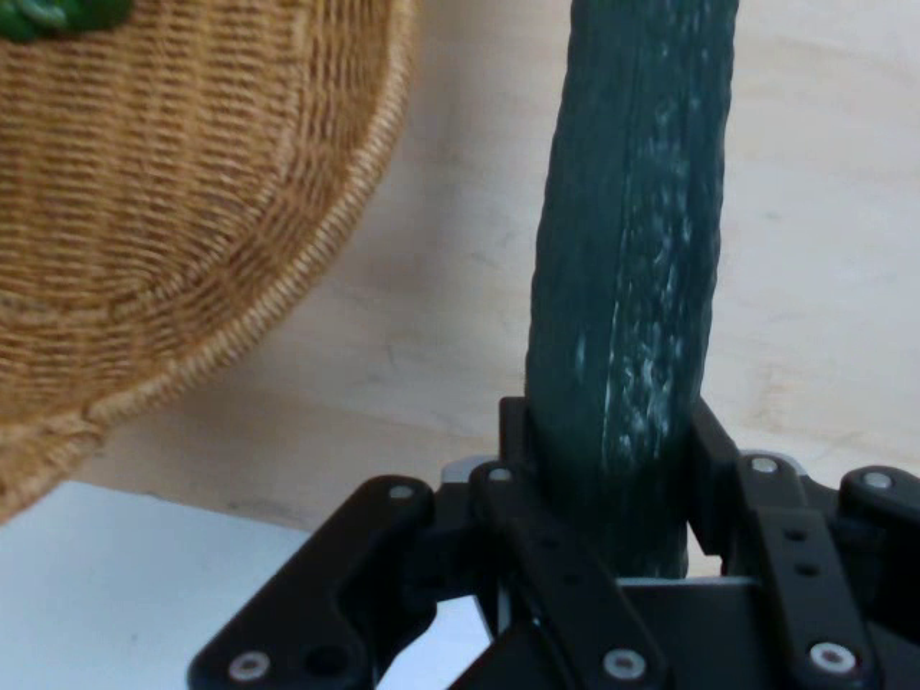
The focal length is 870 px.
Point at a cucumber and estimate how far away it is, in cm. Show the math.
Pixel: (627, 237)
Endpoints: (535, 273), (712, 291)
Size in the image = sqrt((712 - 535)^2 + (291 - 273)^2) = 178 px
Actual size: about 3.5 cm
Depth = focal length * actual size / size in the image = 870 * 3.5 / 178 = 17.1 cm
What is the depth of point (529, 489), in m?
0.142
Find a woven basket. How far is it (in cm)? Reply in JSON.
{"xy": [196, 151], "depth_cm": 31.7}
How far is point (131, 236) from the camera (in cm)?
31.4
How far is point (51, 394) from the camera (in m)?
0.294
